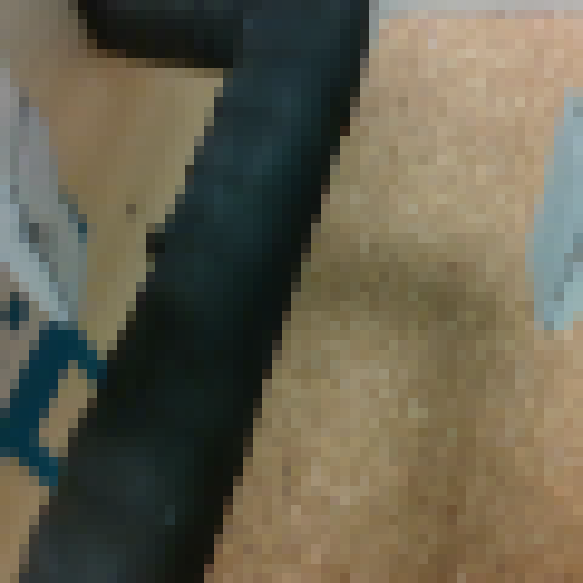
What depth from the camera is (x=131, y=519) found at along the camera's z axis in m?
0.175

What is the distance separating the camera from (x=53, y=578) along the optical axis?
0.172 meters

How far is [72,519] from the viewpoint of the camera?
0.579 ft

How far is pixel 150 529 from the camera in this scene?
175 mm

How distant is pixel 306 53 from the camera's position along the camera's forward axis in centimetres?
22.1

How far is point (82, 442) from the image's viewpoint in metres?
0.184

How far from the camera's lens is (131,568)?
6.80 inches

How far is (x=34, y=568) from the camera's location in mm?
175

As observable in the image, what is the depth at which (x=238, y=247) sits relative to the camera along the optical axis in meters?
0.199
